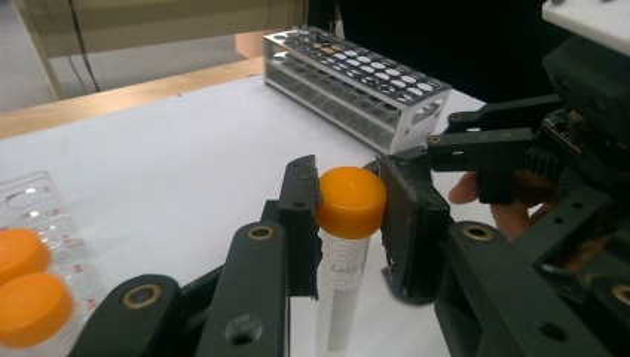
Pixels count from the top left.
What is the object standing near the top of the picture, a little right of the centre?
It is a metallic rack with rows of round holes.
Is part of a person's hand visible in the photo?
Yes, part of a person's hand is visible.
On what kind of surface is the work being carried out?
A white tabletop
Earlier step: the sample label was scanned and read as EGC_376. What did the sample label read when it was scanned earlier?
The sample label read EGC_376.
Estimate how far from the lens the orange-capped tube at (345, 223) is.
0.100 metres
